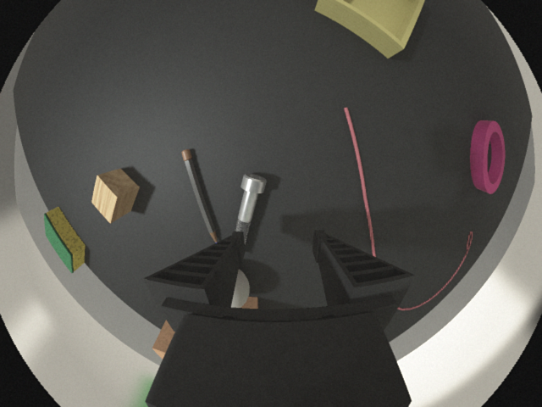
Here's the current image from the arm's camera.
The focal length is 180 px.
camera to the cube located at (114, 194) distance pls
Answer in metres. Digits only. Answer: 0.120
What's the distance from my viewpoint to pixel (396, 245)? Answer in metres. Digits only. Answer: 0.171
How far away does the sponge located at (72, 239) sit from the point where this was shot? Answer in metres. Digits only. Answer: 0.165
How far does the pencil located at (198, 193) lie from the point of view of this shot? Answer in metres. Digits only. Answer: 0.147
